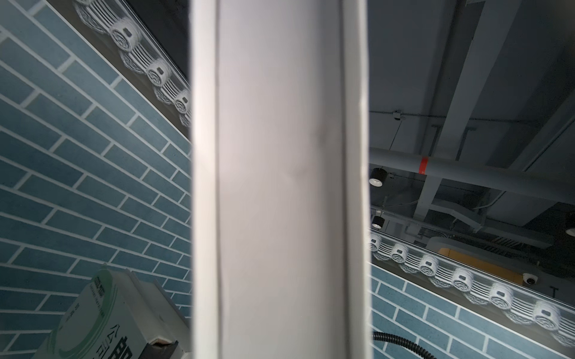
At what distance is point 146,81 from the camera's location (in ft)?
1.524

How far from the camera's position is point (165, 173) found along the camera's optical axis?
1.837 ft

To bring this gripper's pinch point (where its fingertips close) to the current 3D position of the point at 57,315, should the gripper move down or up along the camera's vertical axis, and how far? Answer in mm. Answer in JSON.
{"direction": "down", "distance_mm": 204}

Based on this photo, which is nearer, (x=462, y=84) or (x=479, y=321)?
(x=479, y=321)

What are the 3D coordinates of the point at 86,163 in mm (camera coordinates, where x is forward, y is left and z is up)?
(428, 410, 66)

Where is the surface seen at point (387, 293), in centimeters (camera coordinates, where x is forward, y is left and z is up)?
(62.1, -33.1, -28.2)

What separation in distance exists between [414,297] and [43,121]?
0.949 metres

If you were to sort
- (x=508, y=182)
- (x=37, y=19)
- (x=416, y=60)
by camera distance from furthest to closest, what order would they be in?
1. (x=416, y=60)
2. (x=508, y=182)
3. (x=37, y=19)

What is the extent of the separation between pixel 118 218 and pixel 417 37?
260.4 cm

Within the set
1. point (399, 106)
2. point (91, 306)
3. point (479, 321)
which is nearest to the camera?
point (91, 306)

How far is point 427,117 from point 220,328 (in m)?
3.089

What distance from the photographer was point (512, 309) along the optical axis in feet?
1.673

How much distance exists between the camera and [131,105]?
0.458 metres

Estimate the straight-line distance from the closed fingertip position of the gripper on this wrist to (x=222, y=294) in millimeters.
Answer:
33

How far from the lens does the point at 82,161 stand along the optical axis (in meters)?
0.423

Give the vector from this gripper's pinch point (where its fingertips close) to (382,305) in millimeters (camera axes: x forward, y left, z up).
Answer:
(519, -315, -259)

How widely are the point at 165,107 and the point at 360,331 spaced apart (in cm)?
59.8

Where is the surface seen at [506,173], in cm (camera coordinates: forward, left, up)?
(169.0, -190.5, 18.1)

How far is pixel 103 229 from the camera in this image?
0.487m

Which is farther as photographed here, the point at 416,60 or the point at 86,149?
the point at 416,60

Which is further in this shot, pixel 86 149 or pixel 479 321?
pixel 479 321

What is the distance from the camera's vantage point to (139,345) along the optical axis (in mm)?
197

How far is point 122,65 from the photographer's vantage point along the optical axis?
426 millimetres

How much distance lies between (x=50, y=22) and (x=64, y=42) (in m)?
0.026

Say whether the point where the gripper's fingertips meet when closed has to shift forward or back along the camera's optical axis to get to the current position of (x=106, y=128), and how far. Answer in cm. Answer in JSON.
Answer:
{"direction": "forward", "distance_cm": 34.3}

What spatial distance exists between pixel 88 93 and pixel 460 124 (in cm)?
241.7

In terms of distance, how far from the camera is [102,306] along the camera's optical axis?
0.249 meters
